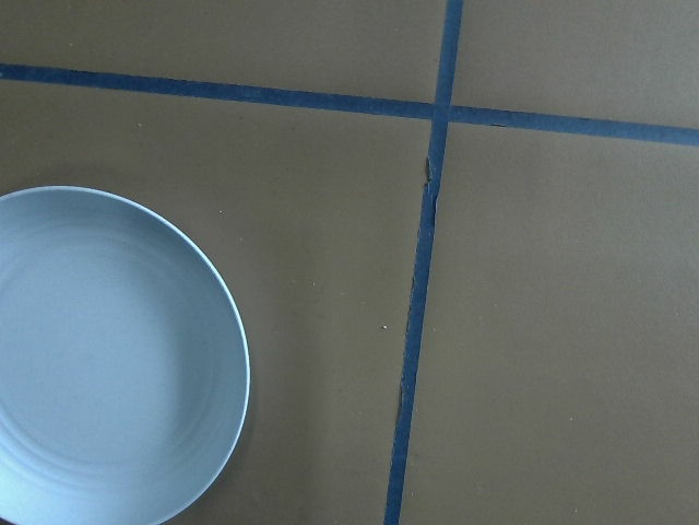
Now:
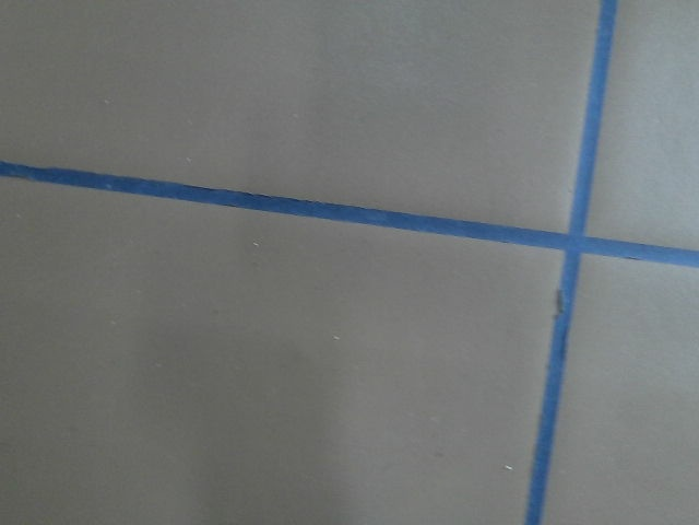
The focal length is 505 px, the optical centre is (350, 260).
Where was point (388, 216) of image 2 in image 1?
[262, 92]
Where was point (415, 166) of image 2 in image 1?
[286, 42]
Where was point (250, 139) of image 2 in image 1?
[127, 22]
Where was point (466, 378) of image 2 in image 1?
[342, 245]
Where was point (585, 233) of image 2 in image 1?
[452, 102]
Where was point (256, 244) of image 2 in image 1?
[139, 125]
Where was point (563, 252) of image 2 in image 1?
[430, 121]
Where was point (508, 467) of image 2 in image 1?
[382, 325]
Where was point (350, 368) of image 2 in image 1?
[233, 238]
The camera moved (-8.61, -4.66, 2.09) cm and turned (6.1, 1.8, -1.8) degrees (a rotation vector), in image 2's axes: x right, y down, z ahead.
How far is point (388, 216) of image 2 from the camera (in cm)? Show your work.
Same point in image 1: (262, 92)
Lens distortion: small
With the camera's turn undone = (262, 92) rotated by (-6.1, -1.8, 1.8) degrees = (253, 146)
Shift in x = 253 - 388 = -135 px
Pixels from centre = 253 - 350 = -97 px
Depth = (focal length * move right - pixels from centre * move ahead) / shift = (505 * (-8.61) - (-97) * 2.09) / (-135) = (-4348.05 - (-202.73)) / (-135) = -4145.32 / (-135) = 30.7 cm
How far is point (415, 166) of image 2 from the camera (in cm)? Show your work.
Same point in image 1: (286, 42)
Lens distortion: small
With the camera's turn undone = (286, 42) rotated by (-6.1, -1.8, 1.8) degrees = (278, 100)
Shift in x = 278 - 415 = -137 px
Pixels from centre = 278 - 350 = -72 px
Depth = (focal length * move right - pixels from centre * move ahead) / shift = (505 * (-8.61) - (-72) * 2.09) / (-137) = (-4348.05 - (-150.48)) / (-137) = -4197.57 / (-137) = 30.6 cm
